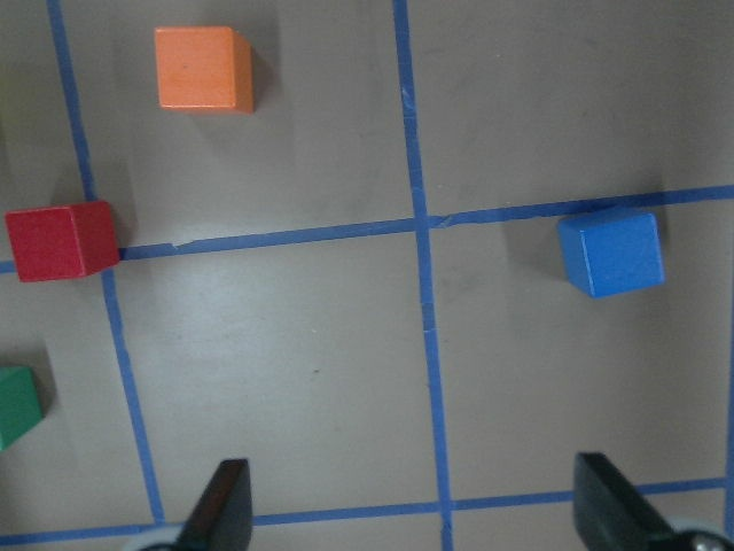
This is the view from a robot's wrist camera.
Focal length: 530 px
Looking at this photo, what's the depth of the red block near (67, 241)? I need it in mm. Answer in a sentence.

The z-distance from the camera to the red block near (67, 241) is 358 mm.

I'd like the distance from the camera to the blue block near (613, 255). I need it in mm. Answer in a sentence.

The distance from the camera to the blue block near (613, 255) is 351 mm.

Compared with the jaws, is the blue block near (613, 255) on the left or the right? Answer in a sentence.

In the photo, the blue block near (613, 255) is found to the right of the gripper.

For the fingers to point straight at the red block near (67, 241), how much horizontal and vertical travel is needed? I need it in mm. Answer in a sentence.

To face the red block near (67, 241) head-on, the hand should translate 216 mm to the left and 58 mm up.

In the gripper's own coordinates, how far up or down is the blue block near (613, 255) from its approach axis? I need it in mm. Answer in a sentence.

To bring the jaws onto the blue block near (613, 255) vertically in the wrist view, the gripper should travel 49 mm up.

